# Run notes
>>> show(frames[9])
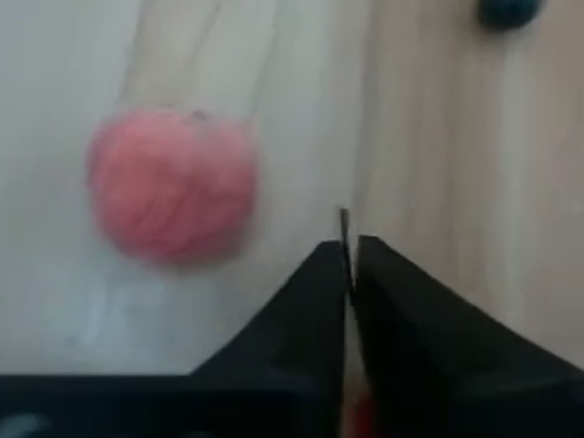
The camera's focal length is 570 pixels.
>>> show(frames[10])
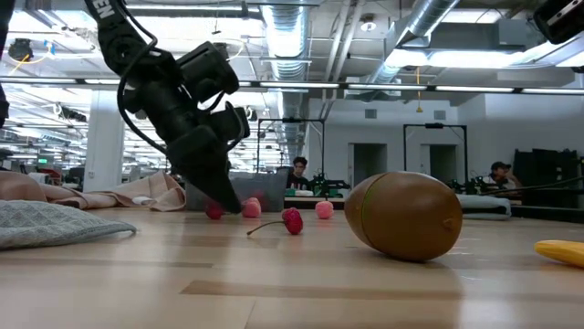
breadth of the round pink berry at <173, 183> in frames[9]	1.2 in
